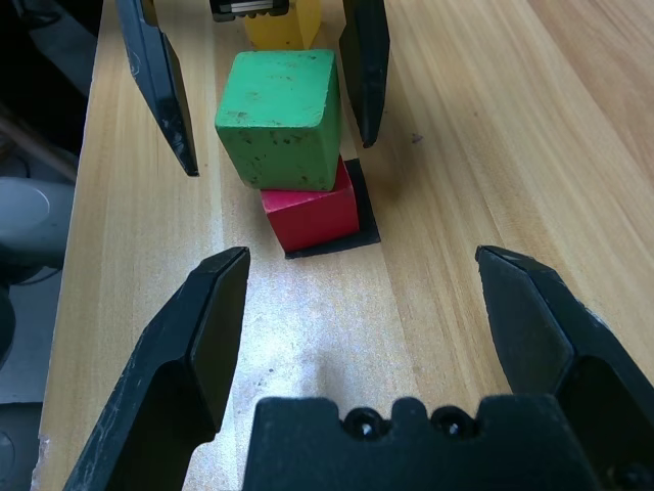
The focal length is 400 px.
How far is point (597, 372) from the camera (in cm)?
7.5
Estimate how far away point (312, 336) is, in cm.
17.7
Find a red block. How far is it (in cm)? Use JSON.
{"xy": [308, 219], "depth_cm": 17.7}
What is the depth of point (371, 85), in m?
0.156
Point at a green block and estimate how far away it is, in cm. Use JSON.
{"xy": [278, 118], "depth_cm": 13.6}
